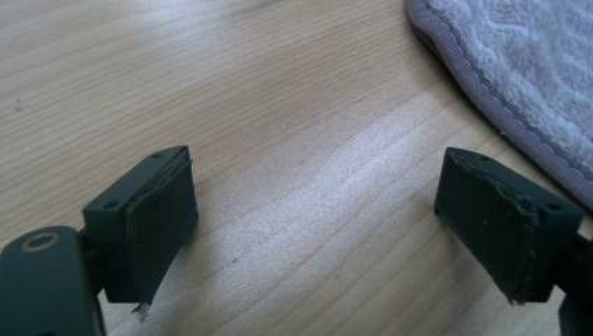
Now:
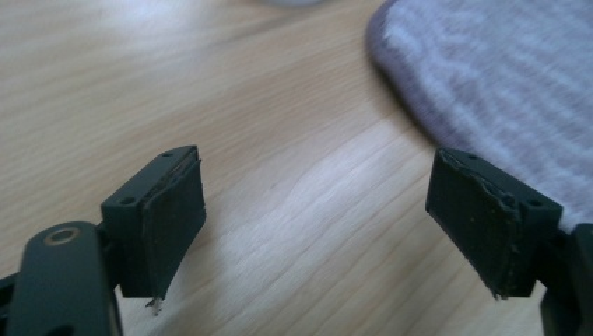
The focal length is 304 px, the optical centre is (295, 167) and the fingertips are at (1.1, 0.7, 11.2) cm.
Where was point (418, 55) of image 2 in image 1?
[467, 17]
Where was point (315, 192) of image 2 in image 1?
[347, 170]
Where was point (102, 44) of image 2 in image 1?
[125, 11]
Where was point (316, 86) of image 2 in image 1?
[350, 54]
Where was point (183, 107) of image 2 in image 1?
[206, 77]
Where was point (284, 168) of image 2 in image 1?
[313, 143]
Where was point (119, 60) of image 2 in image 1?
[141, 29]
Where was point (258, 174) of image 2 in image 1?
[284, 149]
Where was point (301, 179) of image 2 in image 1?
[332, 156]
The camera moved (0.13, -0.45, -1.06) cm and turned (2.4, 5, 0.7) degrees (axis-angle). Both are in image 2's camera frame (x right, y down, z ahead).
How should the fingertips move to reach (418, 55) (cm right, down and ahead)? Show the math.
Same point in image 1: (467, 17)
Lens distortion: small
Without the rotation = (467, 17) rotated by (-2.4, -5, -0.7) degrees = (429, 37)
Disparity in y = 37 - 55 = -18 px
Pixels from centre = 37 - 167 = -130 px
Depth = (focal length * move down - pixels from centre * move ahead) / disparity = (304 * (-0.45) - (-130) * (-1.06)) / (-18) = (-136.8 - 137.8) / (-18) = -274.6 / (-18) = 15.3 cm
Right of the camera = (x - centre x) * depth / focal length = (418 - 295) * 15.3 / 304 = 6.2 cm
Down from the camera = (y - centre y) * depth / focal length = (55 - 167) * 15.3 / 304 = -5.6 cm
Offset = (right, down, depth) - fingertips = (6.2, -5.6, 15.3) - (1.1, 0.7, 11.2) = (5.1, -6.3, 4.1) cm
Between the fingers? no
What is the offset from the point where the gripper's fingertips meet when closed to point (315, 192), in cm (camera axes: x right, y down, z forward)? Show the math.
Same point in image 1: (347, 170)
Lens distortion: small
Without the rotation = (347, 170) rotated by (-2.4, -5, -0.7) degrees = (320, 182)
Disparity in y = 182 - 192 = -10 px
Pixels from centre = 182 - 167 = 15 px
Depth = (focal length * move down - pixels from centre * move ahead) / disparity = (304 * (-0.45) - 15 * (-1.06)) / (-10) = (-136.8 - (-15.9)) / (-10) = -120.9 / (-10) = 12.1 cm
Right of the camera = (x - centre x) * depth / focal length = (315 - 295) * 12.1 / 304 = 0.8 cm
Down from the camera = (y - centre y) * depth / focal length = (192 - 167) * 12.1 / 304 = 1.0 cm
Offset = (right, down, depth) - fingertips = (0.8, 1.0, 12.1) - (1.1, 0.7, 11.2) = (-0.3, 0.3, 0.9) cm
Between the fingers? maybe
